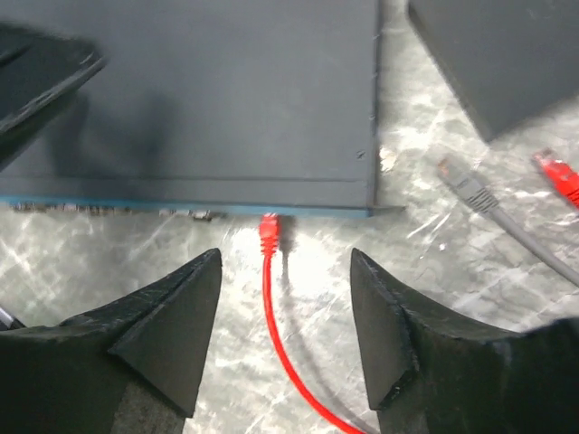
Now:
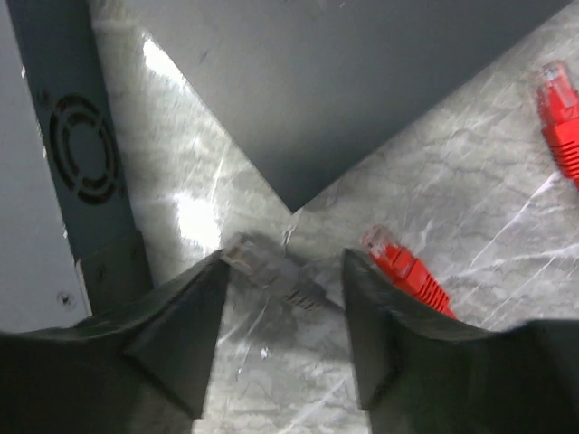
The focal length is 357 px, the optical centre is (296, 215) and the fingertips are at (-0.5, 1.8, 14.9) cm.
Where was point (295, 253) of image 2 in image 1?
[479, 176]
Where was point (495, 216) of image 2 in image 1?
out of view
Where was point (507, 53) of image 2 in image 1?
out of view
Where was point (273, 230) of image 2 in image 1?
[466, 159]
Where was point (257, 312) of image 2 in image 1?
[443, 215]
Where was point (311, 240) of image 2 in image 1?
[492, 170]
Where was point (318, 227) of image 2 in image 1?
[499, 161]
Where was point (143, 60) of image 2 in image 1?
[405, 50]
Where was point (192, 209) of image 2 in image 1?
[415, 140]
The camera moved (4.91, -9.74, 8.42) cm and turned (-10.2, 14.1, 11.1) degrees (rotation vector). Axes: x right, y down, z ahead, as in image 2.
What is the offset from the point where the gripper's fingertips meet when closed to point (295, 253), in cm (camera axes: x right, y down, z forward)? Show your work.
Match in image 1: (479, 176)
Lens distortion: small
Corrected for the turn = (479, 176) rotated by (10.2, -14.1, -11.1) degrees = (368, 91)
Shift in y = 91 - 253 = -162 px
Pixels from centre = 91 - 215 = -124 px
Depth = (focal length * move down - pixels from centre * move ahead) / shift = (357 * (-9.74) - (-124) * 8.42) / (-162) = (-3477.18 - (-1044.08)) / (-162) = -2433.1 / (-162) = 15.0 cm
Right of the camera = (x - centre x) * depth / focal length = (295 - 296) * 15.0 / 357 = 0.0 cm
Down from the camera = (y - centre y) * depth / focal length = (253 - 215) * 15.0 / 357 = 1.6 cm
From the fingertips = (right, down, depth) - fingertips = (0.0, 1.6, 15.0) - (-0.5, 1.8, 14.9) = (0.5, -0.2, 0.1) cm
Between the fingers? yes
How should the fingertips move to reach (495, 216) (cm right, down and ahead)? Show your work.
Match in image 1: out of view, so can't triangulate
Depth by eye ~ 14.6 cm
Right of the camera = (x - centre x) * depth / focal length = (495 - 296) * 14.6 / 357 = 8.1 cm
Down from the camera = (y - centre y) * depth / focal length = (216 - 215) * 14.6 / 357 = 0.0 cm
From the fingertips = (right, down, depth) - fingertips = (8.1, 0.0, 14.6) - (-0.5, 1.8, 14.9) = (8.6, -1.8, -0.3) cm
Between the fingers? no
